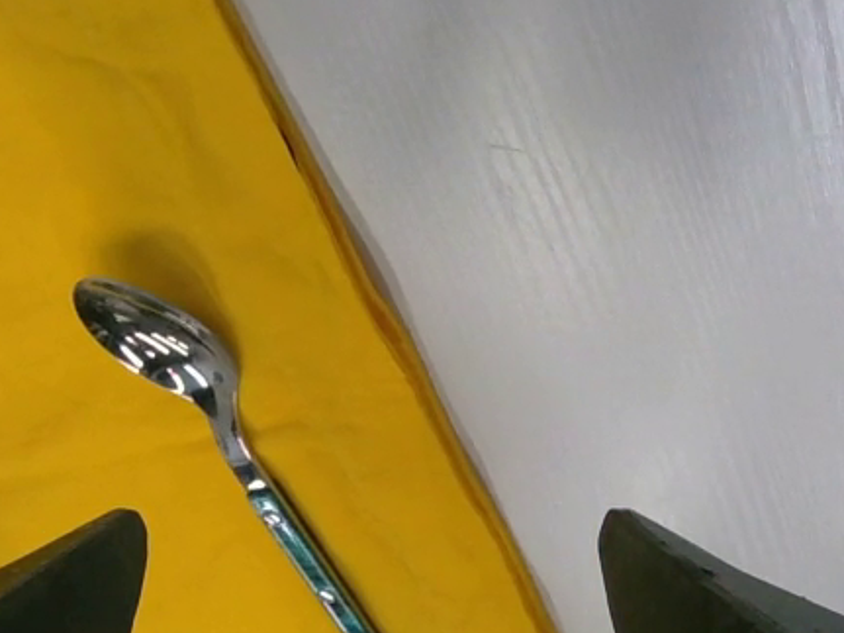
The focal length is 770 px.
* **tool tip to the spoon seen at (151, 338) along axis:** 0.088 meters
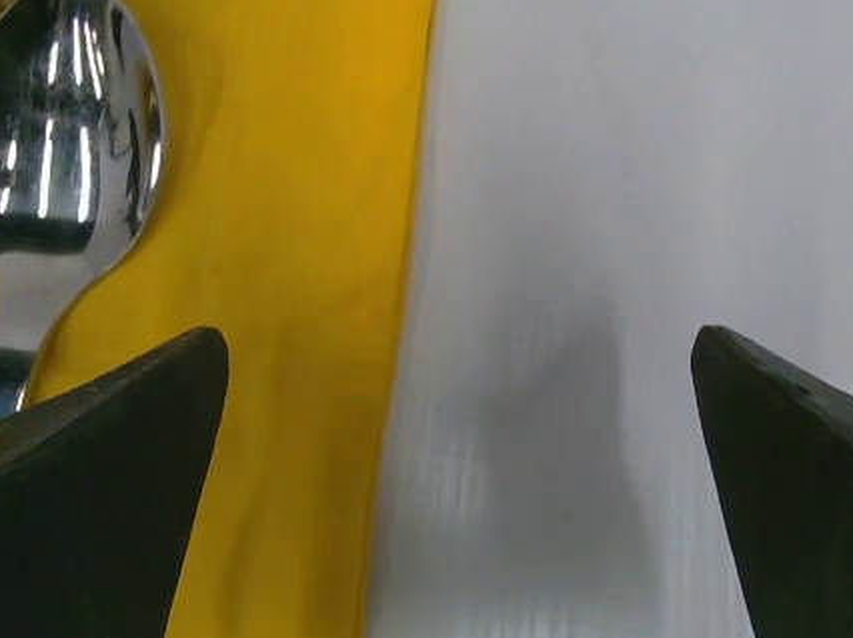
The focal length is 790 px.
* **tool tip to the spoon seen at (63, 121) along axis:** 0.035 meters
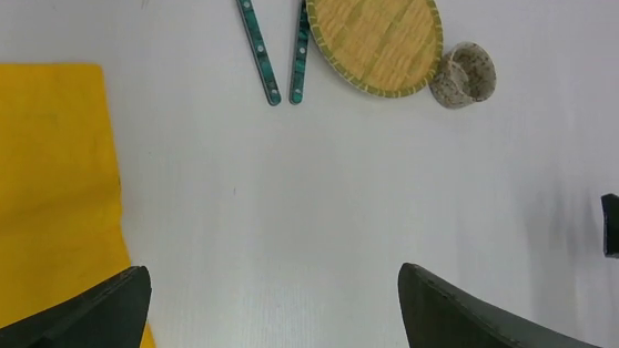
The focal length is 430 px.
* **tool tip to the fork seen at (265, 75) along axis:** 0.307 meters
